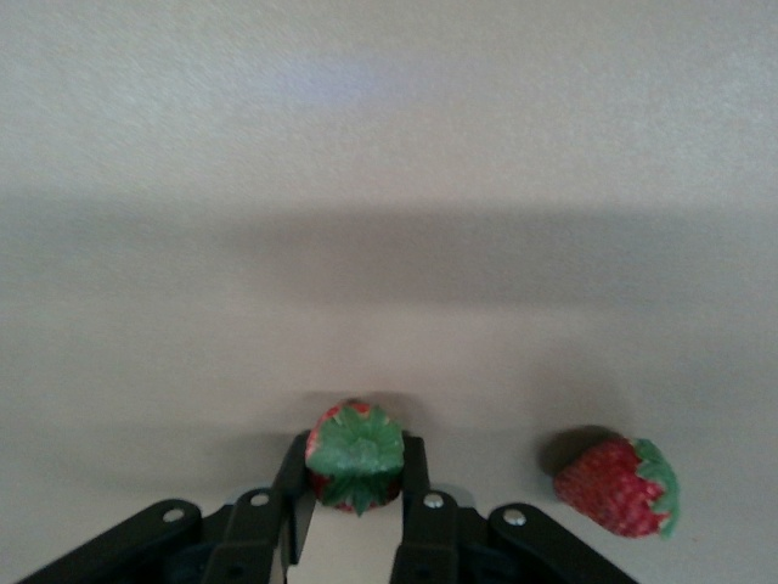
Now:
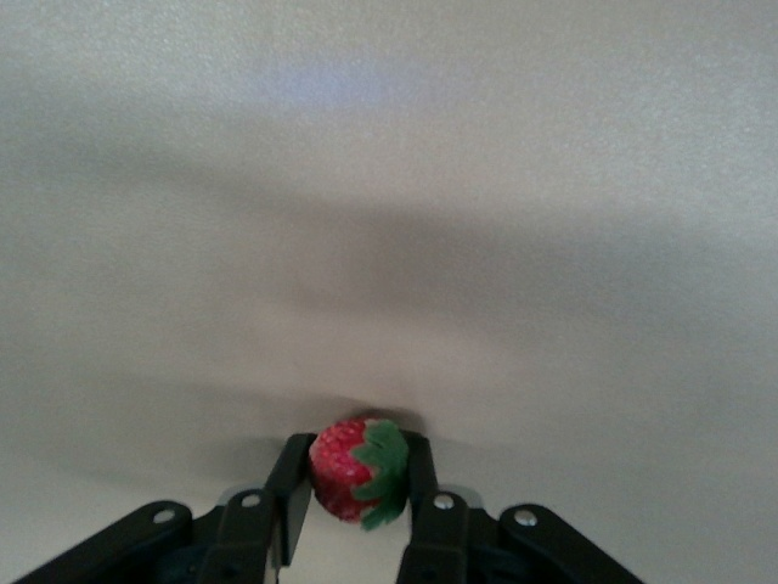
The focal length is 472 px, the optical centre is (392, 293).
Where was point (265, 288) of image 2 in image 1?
[504, 339]
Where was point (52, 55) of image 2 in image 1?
[311, 172]
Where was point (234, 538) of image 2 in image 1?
on the gripper
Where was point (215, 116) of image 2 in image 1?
[453, 196]
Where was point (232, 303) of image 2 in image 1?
[475, 357]
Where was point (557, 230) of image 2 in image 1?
[762, 237]
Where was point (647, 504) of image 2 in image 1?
out of view
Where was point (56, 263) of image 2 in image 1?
[316, 350]
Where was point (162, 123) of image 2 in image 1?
[406, 211]
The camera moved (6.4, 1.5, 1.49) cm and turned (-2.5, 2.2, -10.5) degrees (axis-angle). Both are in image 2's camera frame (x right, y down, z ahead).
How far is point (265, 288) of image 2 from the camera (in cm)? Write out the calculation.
In image 1: (504, 339)
Lens distortion: small
With the camera's turn undone = (504, 339) rotated by (2.5, -2.2, 10.5) degrees = (476, 336)
Shift in x = 476 − 265 = 211 px
Pixels from centre = 476 − 392 = 84 px
Depth = (focal length × move right − pixels from centre × move ahead) / shift = (472 × 6.4 − 84 × 1.49) / 211 = (3020.8 − 125.16) / 211 = 2895.64 / 211 = 13.7 cm
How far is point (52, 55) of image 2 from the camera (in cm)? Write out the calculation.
In image 1: (311, 172)
Lens distortion: small
With the camera's turn undone = (311, 172) rotated by (2.5, -2.2, 10.5) degrees = (317, 134)
Shift in x = 317 − 52 = 265 px
Pixels from centre = 317 − 392 = -75 px
Depth = (focal length × move right − pixels from centre × move ahead) / shift = (472 × 6.4 − (-75) × 1.49) / 265 = (3020.8 − (-111.75)) / 265 = 3132.55 / 265 = 11.8 cm
